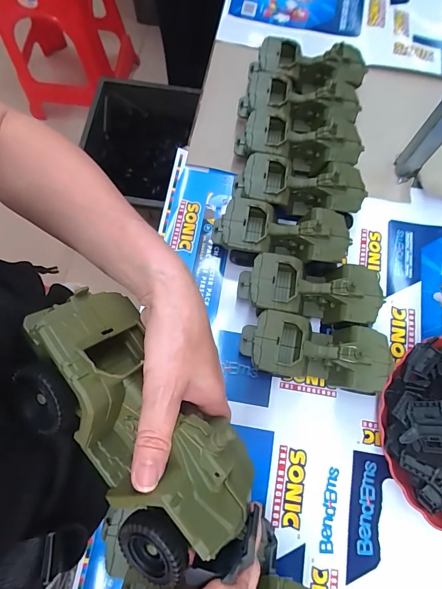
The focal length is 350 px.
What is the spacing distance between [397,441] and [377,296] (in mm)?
184

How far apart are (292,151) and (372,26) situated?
37.5cm

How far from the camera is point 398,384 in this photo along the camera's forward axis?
0.46m

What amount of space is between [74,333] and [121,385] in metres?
0.04

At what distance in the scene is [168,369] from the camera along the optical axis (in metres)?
0.21

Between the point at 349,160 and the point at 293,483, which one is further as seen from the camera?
the point at 349,160

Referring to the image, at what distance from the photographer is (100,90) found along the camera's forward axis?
3.817 feet

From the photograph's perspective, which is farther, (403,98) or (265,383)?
(403,98)

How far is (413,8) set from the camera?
73.9cm

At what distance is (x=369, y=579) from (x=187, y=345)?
432 millimetres

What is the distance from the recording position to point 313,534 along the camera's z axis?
445 mm

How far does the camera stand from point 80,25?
1.15 metres

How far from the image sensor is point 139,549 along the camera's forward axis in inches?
8.52

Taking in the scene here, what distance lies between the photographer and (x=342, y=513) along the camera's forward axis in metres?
0.45

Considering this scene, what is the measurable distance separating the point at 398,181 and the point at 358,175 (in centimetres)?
12.1

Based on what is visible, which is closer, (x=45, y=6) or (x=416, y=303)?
(x=416, y=303)

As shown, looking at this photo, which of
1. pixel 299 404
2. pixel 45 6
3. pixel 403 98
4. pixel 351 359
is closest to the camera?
pixel 351 359

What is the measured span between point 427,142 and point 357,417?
1.357 ft

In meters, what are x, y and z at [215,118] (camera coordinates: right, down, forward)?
(-0.011, -0.315, 0.635)

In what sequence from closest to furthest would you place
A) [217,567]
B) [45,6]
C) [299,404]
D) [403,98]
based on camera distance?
[217,567] → [299,404] → [403,98] → [45,6]

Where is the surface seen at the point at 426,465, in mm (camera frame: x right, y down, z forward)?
(243, 203, 420)

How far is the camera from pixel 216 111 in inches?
25.04

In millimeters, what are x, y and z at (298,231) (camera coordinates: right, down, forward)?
(106, -86, 483)
